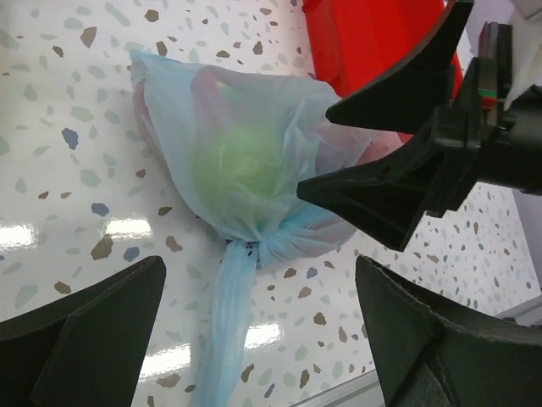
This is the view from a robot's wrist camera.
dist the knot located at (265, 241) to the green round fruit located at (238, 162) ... 8.3 cm
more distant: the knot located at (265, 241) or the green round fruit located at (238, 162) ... the knot
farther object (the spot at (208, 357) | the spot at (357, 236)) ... the spot at (357, 236)
